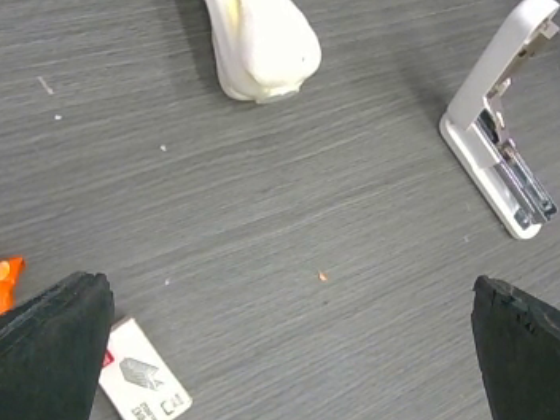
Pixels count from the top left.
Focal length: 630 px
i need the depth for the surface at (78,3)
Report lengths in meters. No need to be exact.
0.34 meters
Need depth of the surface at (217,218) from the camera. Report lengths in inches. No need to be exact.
14 inches
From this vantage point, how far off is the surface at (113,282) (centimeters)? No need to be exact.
32 centimeters
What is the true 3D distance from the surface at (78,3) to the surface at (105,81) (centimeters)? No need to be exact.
5 centimeters
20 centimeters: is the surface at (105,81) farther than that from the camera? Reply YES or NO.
YES
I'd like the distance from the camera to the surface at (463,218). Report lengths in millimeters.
421 millimeters
